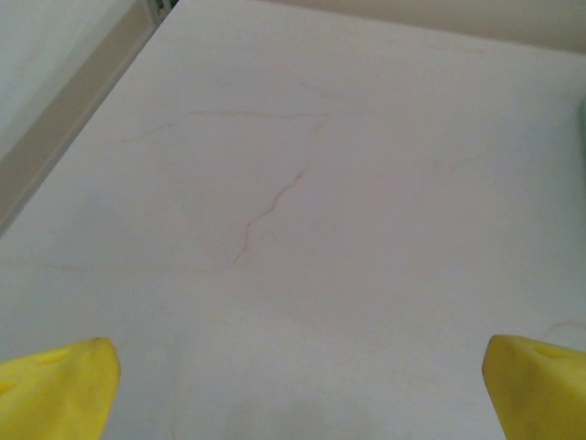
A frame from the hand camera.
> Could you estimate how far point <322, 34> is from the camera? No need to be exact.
38 centimeters.
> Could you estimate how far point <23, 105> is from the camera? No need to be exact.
33 centimeters.
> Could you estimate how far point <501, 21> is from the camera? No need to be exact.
37 centimeters.
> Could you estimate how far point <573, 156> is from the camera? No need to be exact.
30 centimeters.
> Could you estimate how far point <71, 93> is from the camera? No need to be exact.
35 centimeters.
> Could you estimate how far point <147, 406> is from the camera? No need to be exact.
22 centimeters.
